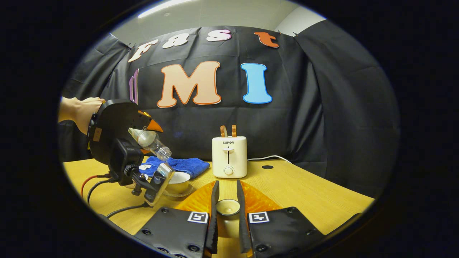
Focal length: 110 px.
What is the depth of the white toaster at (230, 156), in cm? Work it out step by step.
Actual span ≈ 12.3 cm
Endpoints: (212, 158), (246, 156)
Span in pixels = √((246 − 212)² + (158 − 156)²) = 34 px
Depth = focal length × actual span ÷ span in pixels = 110 × 12.3 ÷ 34 = 39.8 cm
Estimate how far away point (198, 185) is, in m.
0.327
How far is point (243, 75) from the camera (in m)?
0.598
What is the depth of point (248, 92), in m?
0.599
